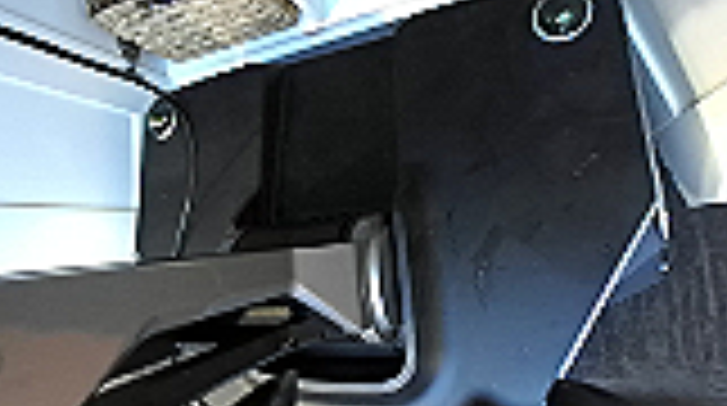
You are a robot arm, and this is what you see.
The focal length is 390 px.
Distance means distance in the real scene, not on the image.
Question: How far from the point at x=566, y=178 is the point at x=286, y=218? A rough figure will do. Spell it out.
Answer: Thirty-two centimetres

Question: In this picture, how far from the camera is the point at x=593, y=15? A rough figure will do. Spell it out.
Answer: Thirty-eight centimetres

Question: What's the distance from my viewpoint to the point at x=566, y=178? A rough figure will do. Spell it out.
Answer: Thirty-seven centimetres

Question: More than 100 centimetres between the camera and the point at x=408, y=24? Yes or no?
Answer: No

